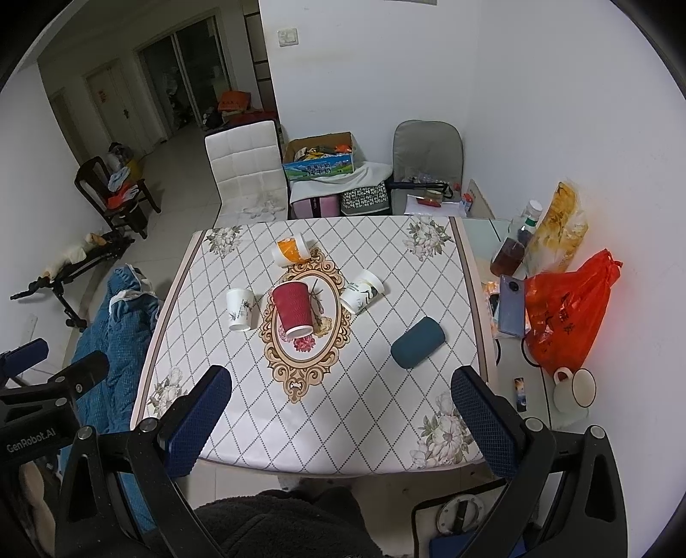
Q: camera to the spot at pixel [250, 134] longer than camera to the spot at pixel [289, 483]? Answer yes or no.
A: Yes
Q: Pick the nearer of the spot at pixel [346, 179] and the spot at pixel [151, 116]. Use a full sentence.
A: For the spot at pixel [346, 179] versus the spot at pixel [151, 116], closer to the camera is the spot at pixel [346, 179].
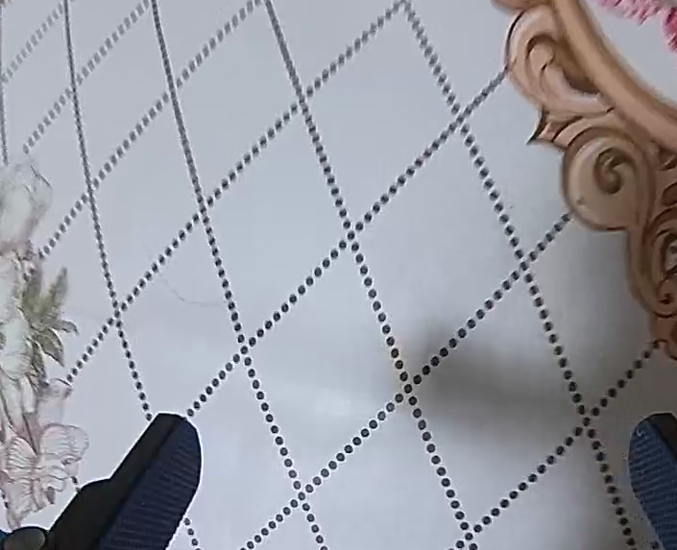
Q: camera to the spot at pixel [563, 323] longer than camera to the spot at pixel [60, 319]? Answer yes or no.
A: No
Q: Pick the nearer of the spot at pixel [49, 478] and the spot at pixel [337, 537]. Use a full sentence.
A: For the spot at pixel [49, 478] versus the spot at pixel [337, 537], closer to the camera is the spot at pixel [337, 537].
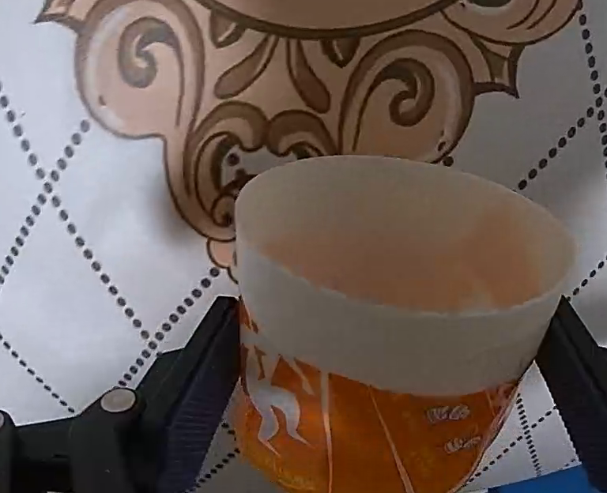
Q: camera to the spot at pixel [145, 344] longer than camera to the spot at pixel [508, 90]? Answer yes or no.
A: Yes
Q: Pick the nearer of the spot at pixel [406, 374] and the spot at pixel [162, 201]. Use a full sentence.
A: For the spot at pixel [406, 374] versus the spot at pixel [162, 201], closer to the camera is the spot at pixel [406, 374].
